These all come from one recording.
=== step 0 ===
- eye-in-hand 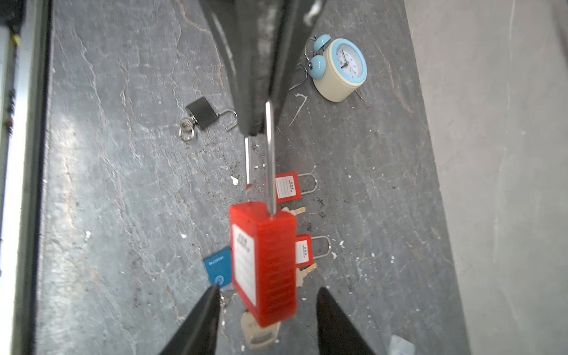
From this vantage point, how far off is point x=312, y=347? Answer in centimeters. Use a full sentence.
The distance between the lens and point x=312, y=347 is 30.6 cm.
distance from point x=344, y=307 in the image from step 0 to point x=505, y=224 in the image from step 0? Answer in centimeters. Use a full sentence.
The distance separating point x=344, y=307 in the image from step 0 and point x=505, y=224 in the image from step 0 is roughly 38.7 cm.
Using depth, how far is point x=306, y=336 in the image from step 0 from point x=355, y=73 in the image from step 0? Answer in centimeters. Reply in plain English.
Straight-line distance, point x=306, y=336 in the image from step 0 to point x=355, y=73 in the image from step 0: 39.6 cm.
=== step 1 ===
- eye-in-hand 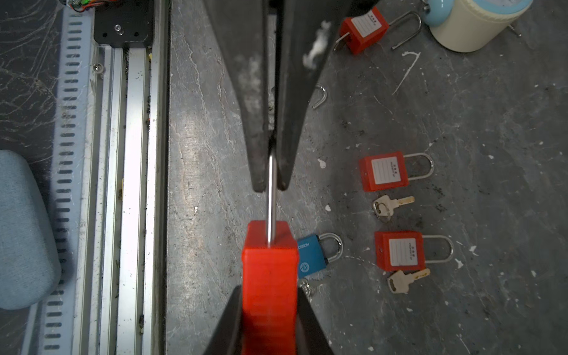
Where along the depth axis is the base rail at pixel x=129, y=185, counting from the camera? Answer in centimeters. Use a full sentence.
From the viewpoint of this photo, the base rail at pixel x=129, y=185 is 24.3 cm away.
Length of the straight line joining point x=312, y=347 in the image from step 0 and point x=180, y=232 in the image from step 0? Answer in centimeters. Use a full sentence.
Point x=180, y=232 in the image from step 0 lies at a distance from point x=312, y=347 in the image from step 0 of about 24.4 cm.
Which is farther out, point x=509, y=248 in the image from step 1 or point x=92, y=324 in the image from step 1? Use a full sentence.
Of point x=509, y=248 in the image from step 1 and point x=92, y=324 in the image from step 1, the one sitting further away is point x=509, y=248 in the image from step 1.
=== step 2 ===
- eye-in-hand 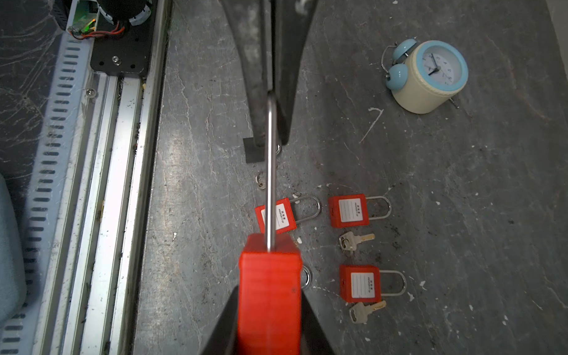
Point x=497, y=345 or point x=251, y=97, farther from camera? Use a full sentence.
As for point x=497, y=345 and point x=251, y=97, the farther away is point x=497, y=345.
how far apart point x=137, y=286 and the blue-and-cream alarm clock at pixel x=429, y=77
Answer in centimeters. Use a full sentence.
The 3D distance between point x=137, y=286 and the blue-and-cream alarm clock at pixel x=429, y=77 comes to 46.0 cm.
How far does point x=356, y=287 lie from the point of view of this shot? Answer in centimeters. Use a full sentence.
The distance between the camera and point x=356, y=287 comes out to 26.8 cm.
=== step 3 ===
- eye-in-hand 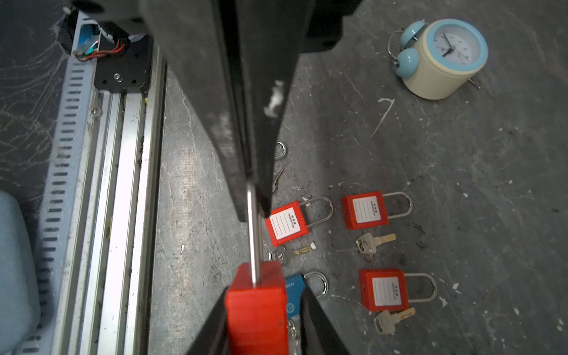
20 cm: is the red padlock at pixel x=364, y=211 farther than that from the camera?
Yep
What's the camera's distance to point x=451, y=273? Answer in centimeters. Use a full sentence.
The photo places point x=451, y=273 at a depth of 28.0 cm.
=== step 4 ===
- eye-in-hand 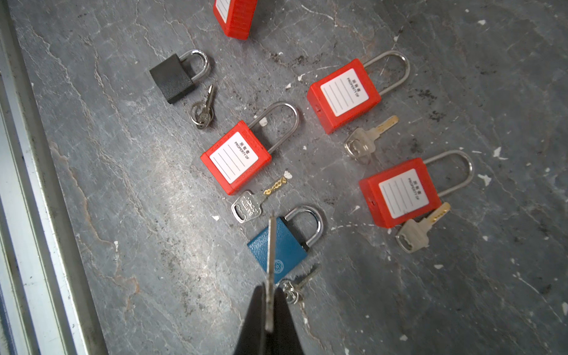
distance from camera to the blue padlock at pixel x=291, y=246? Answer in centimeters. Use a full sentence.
The blue padlock at pixel x=291, y=246 sits 16.7 cm from the camera.
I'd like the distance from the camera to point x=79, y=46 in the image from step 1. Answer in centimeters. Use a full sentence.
Relative to the camera, point x=79, y=46 in the image from step 1 sits at a depth of 25.1 cm.
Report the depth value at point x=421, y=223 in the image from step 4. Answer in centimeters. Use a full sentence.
Point x=421, y=223 in the image from step 4 sits 18.6 cm from the camera.
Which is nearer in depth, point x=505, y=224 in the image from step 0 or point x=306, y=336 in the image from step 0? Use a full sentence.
Depth-wise, of point x=505, y=224 in the image from step 0 and point x=306, y=336 in the image from step 0, the nearer is point x=306, y=336 in the image from step 0.
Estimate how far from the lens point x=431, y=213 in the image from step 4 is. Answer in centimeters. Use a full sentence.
The depth of point x=431, y=213 in the image from step 4 is 18.8 cm.
